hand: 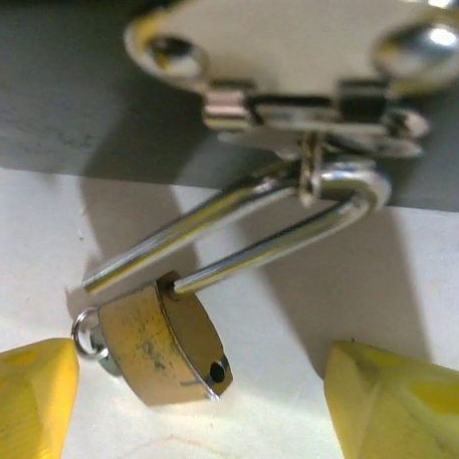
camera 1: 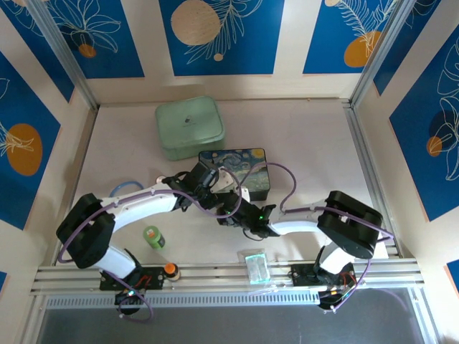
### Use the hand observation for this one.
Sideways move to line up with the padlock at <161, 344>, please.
0.010 meters left, more or less.

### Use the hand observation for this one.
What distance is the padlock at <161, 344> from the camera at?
Roughly 0.088 meters from the viewpoint.

